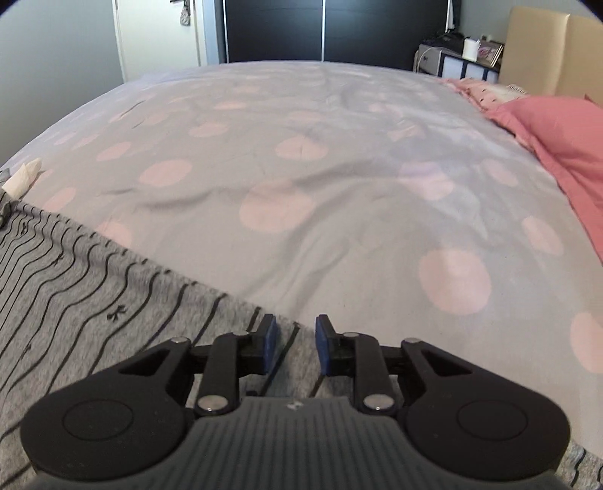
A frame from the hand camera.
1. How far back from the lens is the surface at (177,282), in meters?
0.190 meters.
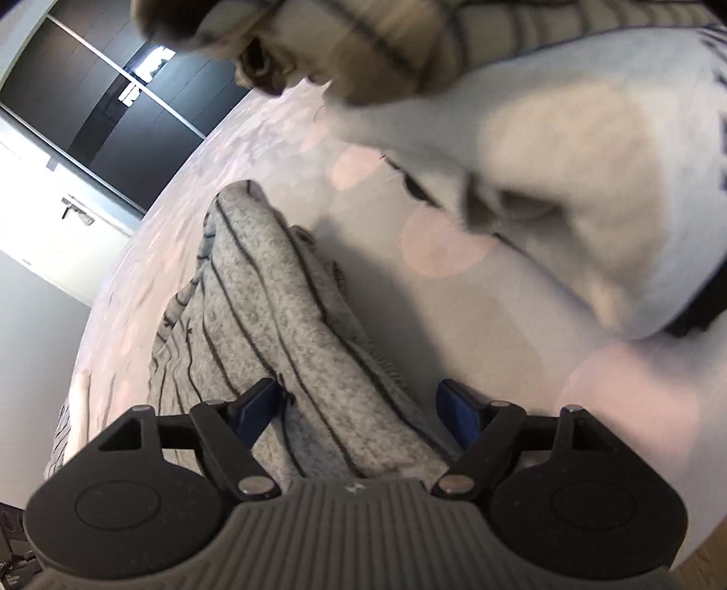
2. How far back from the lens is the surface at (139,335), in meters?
0.495 meters.
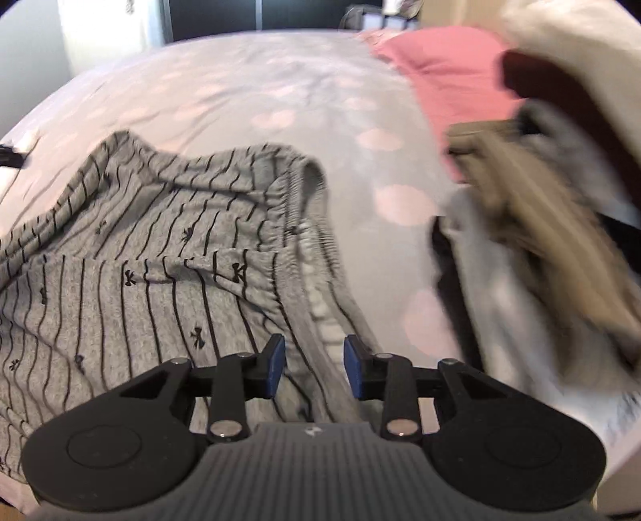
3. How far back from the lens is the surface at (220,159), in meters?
0.322 meters.
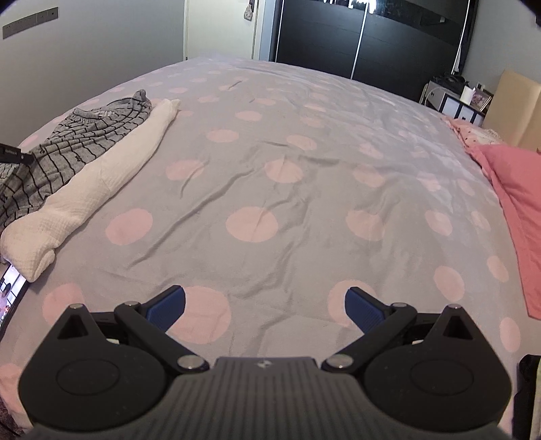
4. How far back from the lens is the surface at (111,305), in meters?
0.246 meters.
